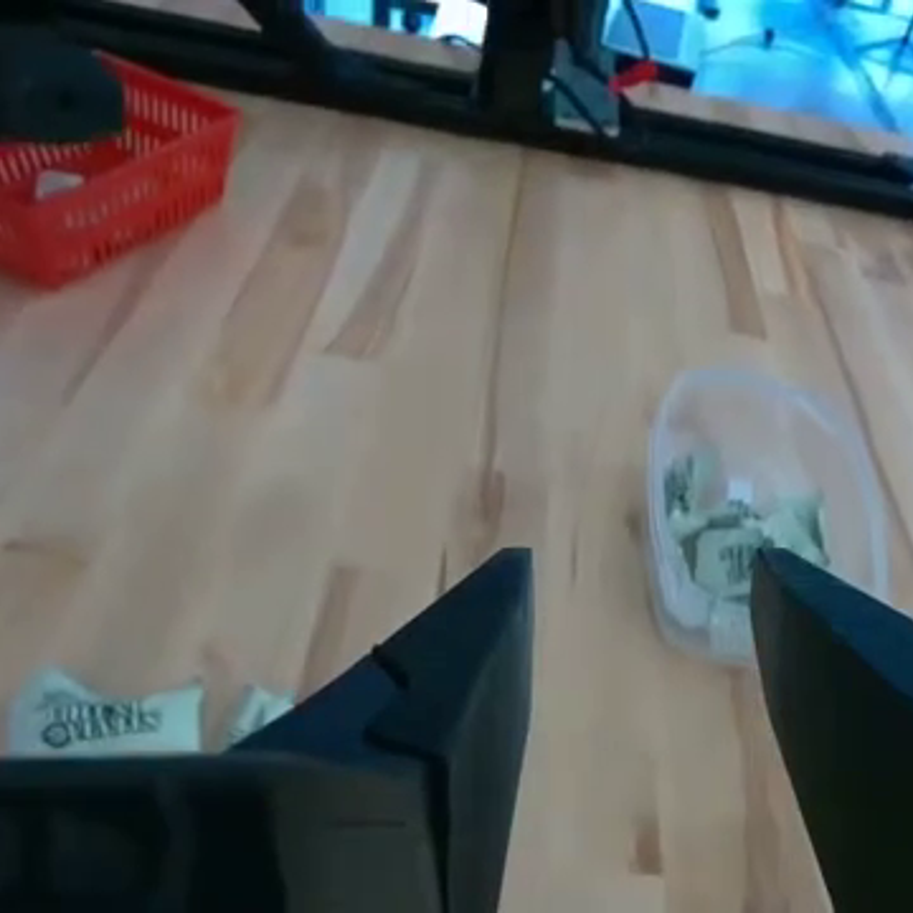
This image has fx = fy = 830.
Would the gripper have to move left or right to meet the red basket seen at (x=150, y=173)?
Left.
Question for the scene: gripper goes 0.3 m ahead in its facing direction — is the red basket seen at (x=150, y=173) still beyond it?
Yep.
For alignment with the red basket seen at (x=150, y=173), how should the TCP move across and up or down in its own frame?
0.239 m to the left, then 0.042 m up.
